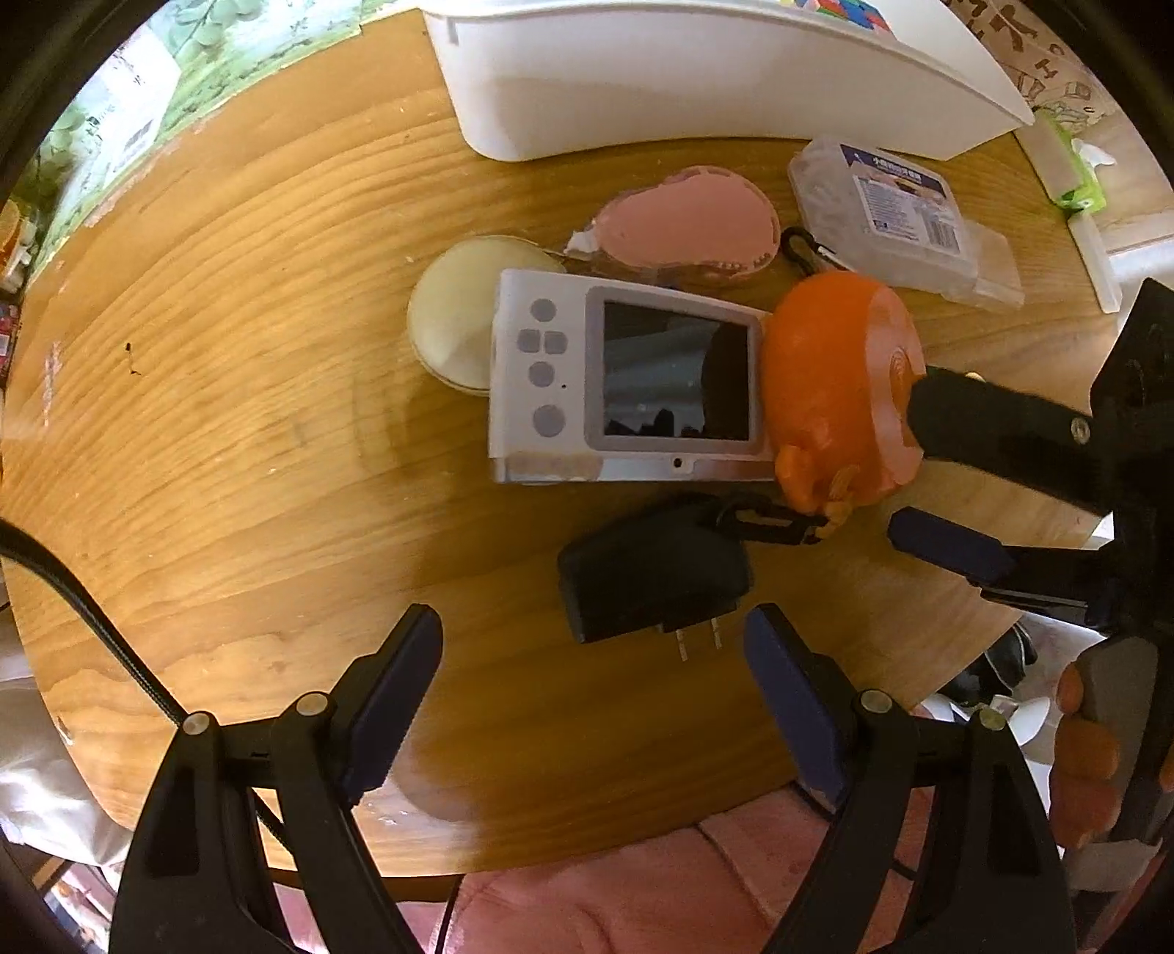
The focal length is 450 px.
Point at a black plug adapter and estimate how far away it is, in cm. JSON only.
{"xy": [656, 573], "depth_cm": 13.2}
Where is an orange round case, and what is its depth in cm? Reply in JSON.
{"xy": [837, 396], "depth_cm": 10.5}
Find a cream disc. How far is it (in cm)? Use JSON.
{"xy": [459, 312], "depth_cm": 12.6}
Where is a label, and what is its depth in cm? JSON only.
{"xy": [888, 197], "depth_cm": 12.2}
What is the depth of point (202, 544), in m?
0.135
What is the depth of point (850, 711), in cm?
6.7
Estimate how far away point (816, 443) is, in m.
0.111
